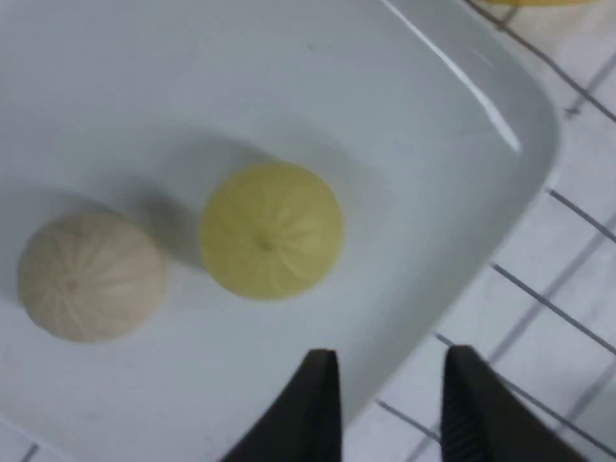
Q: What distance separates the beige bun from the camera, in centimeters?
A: around 20.9 cm
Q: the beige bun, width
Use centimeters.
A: around 5.1 cm
